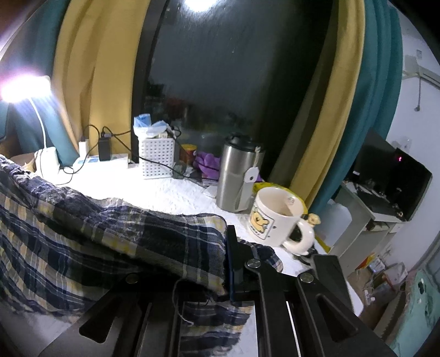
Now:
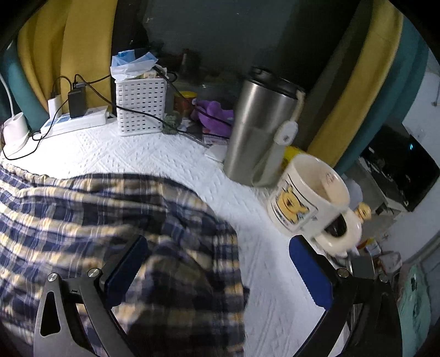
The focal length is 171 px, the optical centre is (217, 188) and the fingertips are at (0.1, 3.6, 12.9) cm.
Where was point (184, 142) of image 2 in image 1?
[188, 184]
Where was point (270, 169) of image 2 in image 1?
[244, 199]
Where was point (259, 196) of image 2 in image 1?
[240, 219]
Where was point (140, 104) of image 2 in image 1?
[156, 156]
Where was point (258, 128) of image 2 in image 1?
[234, 174]
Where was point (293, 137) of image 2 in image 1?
[256, 177]
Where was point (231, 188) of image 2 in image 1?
[221, 214]
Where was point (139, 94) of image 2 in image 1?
[155, 149]
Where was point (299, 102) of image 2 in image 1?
[256, 154]
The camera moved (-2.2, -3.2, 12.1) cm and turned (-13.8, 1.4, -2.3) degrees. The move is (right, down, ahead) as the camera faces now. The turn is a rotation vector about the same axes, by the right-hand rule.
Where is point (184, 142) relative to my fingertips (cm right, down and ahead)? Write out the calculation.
Same point in image 1: (188, 184)
Lens distortion: small
Corrected for the turn = (188, 184) rotated by (13.8, -1.4, 2.3) degrees = (184, 140)
Disparity in y = 140 − 142 = -2 px, too small to triangulate
Depth by eye ≈ 31.0 cm
Right of the camera ≈ -6.4 cm
Down from the camera ≈ -8.9 cm
From the fingertips = (right, down, depth) − fingertips = (-6.4, -8.9, 31.0) − (0.1, 3.6, 12.9) = (-6.5, -12.5, 18.1) cm
Would the fingertips close on that exact spot? no
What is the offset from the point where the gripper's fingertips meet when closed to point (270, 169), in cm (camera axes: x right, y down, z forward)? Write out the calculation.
Same point in image 1: (244, 199)
Lens distortion: small
Corrected for the turn = (244, 199) rotated by (13.8, -1.4, 2.3) degrees = (240, 159)
Disparity in x = 240 − 270 = -30 px
Pixels from centre = 240 − 217 = 23 px
Depth = (focal length × move right − pixels from centre × move ahead) / disparity = (171 × (-2.2) − 23 × 12.1) / (-30) = (-376.2 − 278.3) / (-30) = -654.5 / (-30) = 21.8 cm
Right of the camera ≈ 7.0 cm
Down from the camera ≈ -2.6 cm
From the fingertips = (right, down, depth) − fingertips = (7.0, -2.6, 21.8) − (0.1, 3.6, 12.9) = (6.9, -6.2, 8.9) cm
Would the fingertips close on that exact spot? no
